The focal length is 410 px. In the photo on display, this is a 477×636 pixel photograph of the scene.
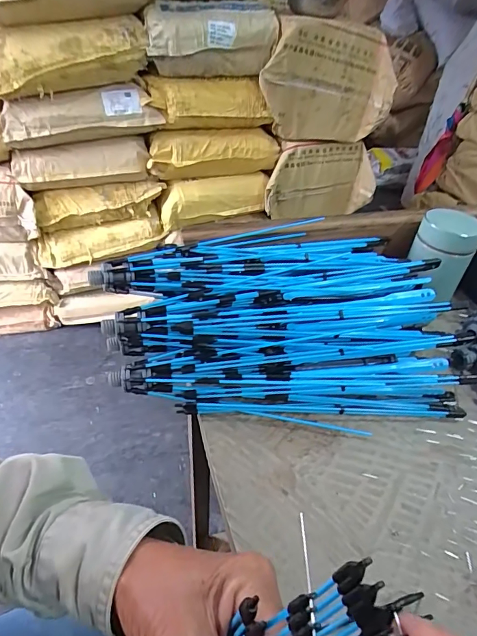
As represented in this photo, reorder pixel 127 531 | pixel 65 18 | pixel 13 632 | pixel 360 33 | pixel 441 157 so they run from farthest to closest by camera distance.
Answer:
pixel 441 157
pixel 360 33
pixel 65 18
pixel 13 632
pixel 127 531

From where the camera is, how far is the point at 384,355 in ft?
1.232

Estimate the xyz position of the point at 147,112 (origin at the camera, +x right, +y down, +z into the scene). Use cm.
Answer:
(-25.8, -58.4, 115.1)

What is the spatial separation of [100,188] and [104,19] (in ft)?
1.414

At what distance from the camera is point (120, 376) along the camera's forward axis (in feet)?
1.160

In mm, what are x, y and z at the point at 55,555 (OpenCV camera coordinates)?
(-99, 129, 220)

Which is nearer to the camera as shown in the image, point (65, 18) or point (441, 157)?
point (65, 18)

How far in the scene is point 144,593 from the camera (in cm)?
19.4

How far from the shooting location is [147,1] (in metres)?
1.031

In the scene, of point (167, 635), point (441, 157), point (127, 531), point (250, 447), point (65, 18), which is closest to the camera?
point (167, 635)

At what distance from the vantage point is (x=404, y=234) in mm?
478

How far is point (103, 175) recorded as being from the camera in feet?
4.000

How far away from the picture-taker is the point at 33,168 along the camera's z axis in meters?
1.170

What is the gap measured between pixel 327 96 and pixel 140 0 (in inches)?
22.51

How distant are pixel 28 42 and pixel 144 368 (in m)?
0.969

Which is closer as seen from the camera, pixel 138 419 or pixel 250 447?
pixel 250 447

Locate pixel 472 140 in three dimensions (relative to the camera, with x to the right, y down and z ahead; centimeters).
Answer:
(105.0, -79.8, 182.1)

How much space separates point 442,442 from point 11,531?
336mm

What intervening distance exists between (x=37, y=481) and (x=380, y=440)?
272mm

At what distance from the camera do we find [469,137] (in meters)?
1.844

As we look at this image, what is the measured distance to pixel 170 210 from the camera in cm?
135.9

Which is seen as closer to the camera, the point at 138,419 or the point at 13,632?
the point at 13,632

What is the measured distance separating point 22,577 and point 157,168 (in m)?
1.197
